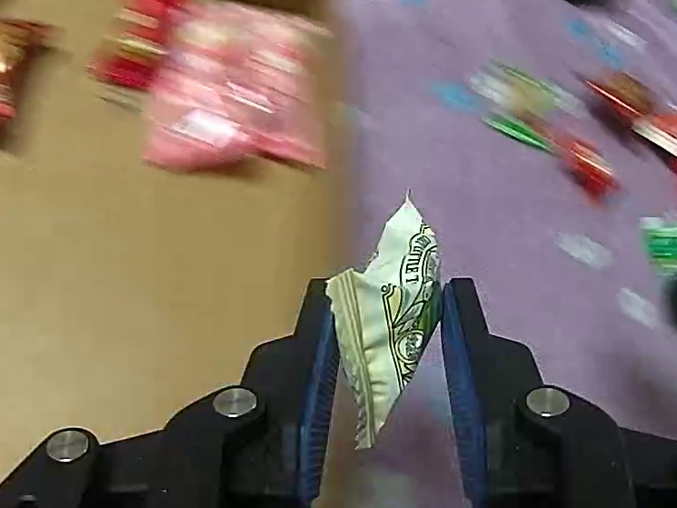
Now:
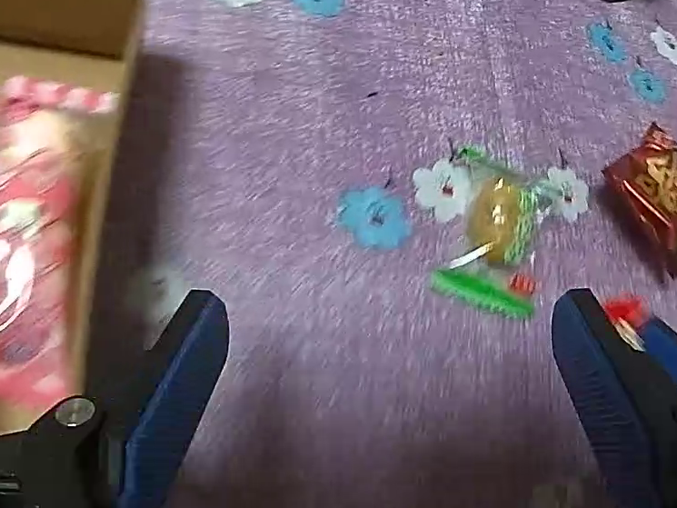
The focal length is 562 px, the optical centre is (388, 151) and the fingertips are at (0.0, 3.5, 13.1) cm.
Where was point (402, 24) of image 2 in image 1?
[457, 11]
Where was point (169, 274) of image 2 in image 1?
[354, 109]
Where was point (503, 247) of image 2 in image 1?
[531, 112]
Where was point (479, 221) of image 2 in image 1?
[515, 101]
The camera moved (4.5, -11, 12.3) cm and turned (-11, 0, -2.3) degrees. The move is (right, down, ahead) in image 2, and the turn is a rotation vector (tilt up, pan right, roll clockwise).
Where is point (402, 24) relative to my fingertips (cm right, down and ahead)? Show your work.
Same point in image 1: (457, 11)
Lens distortion: small
Without the rotation = (457, 11) rotated by (11, 0, 2.3) degrees = (470, -108)
Parallax in y = -108 - 24 = -132 px
Pixels from centre = -108 - 151 = -259 px
Depth = (focal length · move down - pixels from centre · move ahead) / parallax = (562 · (-11) - (-259) · 12.3) / (-132) = (-6182 - (-3185.7)) / (-132) = -2996.3 / (-132) = 22.7 cm
Right of the camera = (x - centre x) · depth / focal length = (402 - 388) · 22.7 / 562 = 0.6 cm
Down from the camera = (y - centre y) · depth / focal length = (24 - 151) · 22.7 / 562 = -5.1 cm
Offset = (right, down, depth) - fingertips = (0.6, -5.1, 22.7) - (0.0, 3.5, 13.1) = (0.6, -8.6, 9.6) cm
Between the fingers? no
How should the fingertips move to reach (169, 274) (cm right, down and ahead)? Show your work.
Same point in image 1: (354, 109)
Lens distortion: significant, but it mostly cancels in the depth
Without the rotation = (354, 109) rotated by (11, 0, 2.3) degrees = (357, -4)
Parallax in y = -4 - 274 = -278 px
Pixels from centre = -4 - 151 = -155 px
Depth = (focal length · move down - pixels from centre · move ahead) / parallax = (562 · (-11) - (-155) · 12.3) / (-278) = (-6182 - (-1906.5)) / (-278) = -4275.5 / (-278) = 15.4 cm
Right of the camera ≈ -6.5 cm
Down from the camera ≈ 3.7 cm
Offset = (right, down, depth) - fingertips = (-6.5, 3.7, 15.4) - (0.0, 3.5, 13.1) = (-6.5, 0.2, 2.3) cm
Between the fingers? no
